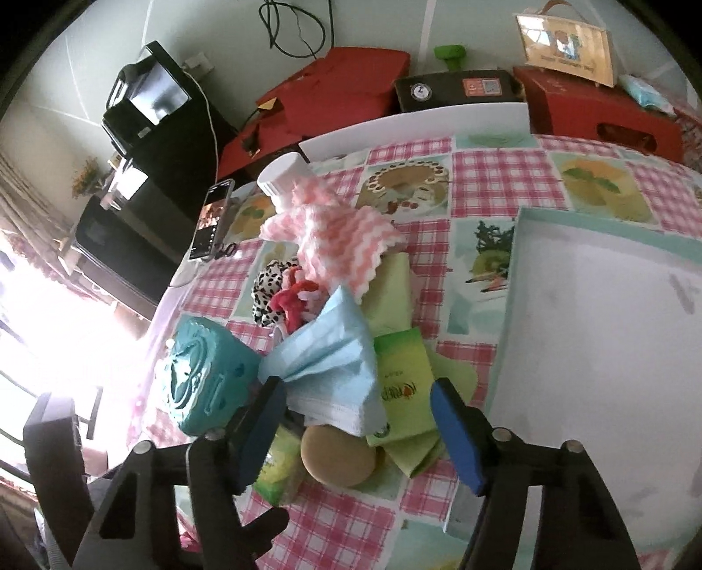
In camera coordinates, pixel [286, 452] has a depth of 16 centimeters.
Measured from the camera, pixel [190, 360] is 16 centimeters away.
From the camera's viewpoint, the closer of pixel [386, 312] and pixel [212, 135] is pixel [386, 312].
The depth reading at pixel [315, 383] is 15 centimeters.
